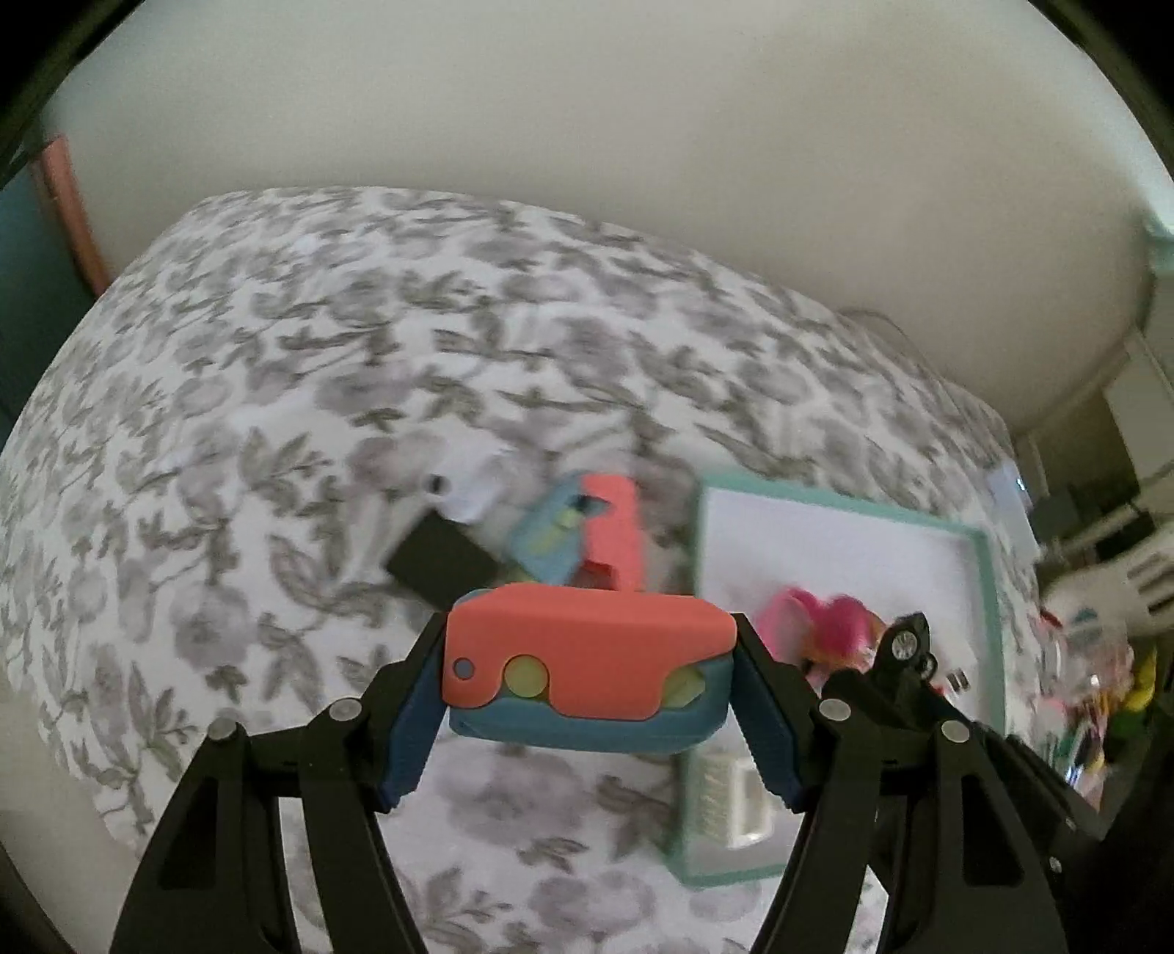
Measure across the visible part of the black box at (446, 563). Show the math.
True size ~ 3.9 cm
Edges: (420, 597), (469, 536)
Size in the image = sqrt((469 - 420)**2 + (597 - 536)**2) = 78 px
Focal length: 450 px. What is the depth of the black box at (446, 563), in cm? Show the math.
Depth = focal length * true size / size in the image = 450 * 3.9 / 78 = 22.5 cm
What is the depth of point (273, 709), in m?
0.188
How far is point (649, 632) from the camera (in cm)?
10.0
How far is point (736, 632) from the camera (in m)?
0.101
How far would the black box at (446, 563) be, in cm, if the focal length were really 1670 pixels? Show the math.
Depth = focal length * true size / size in the image = 1670 * 3.9 / 78 = 83.5 cm
